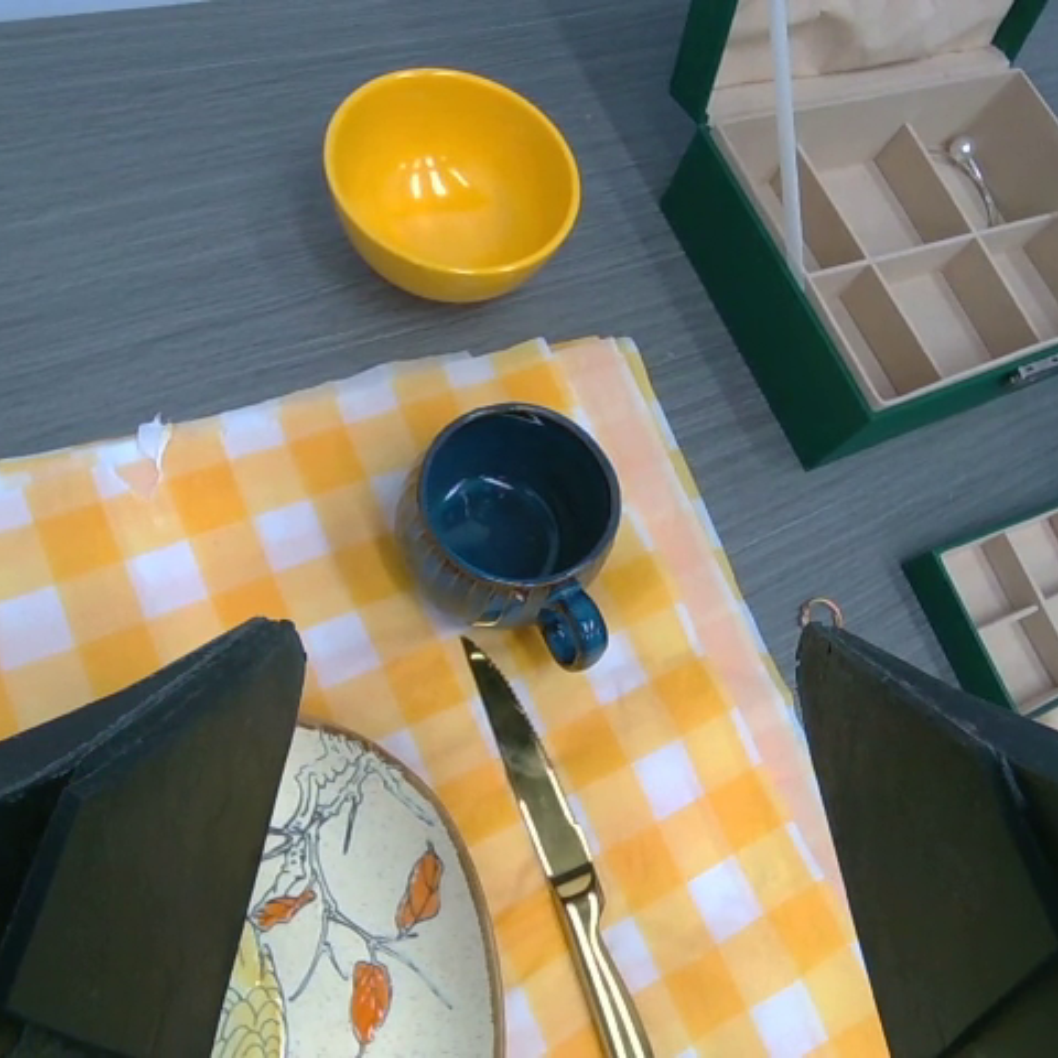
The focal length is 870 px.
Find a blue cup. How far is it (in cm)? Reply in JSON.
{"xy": [508, 508], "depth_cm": 38.0}
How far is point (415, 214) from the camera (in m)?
0.41
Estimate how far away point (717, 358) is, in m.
0.45
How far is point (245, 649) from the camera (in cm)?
12.5
